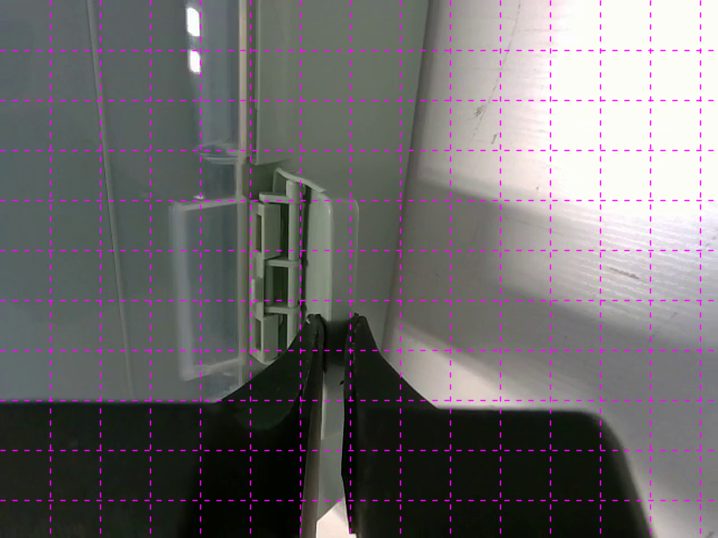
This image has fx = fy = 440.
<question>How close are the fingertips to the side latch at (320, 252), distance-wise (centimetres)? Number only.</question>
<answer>2.7</answer>
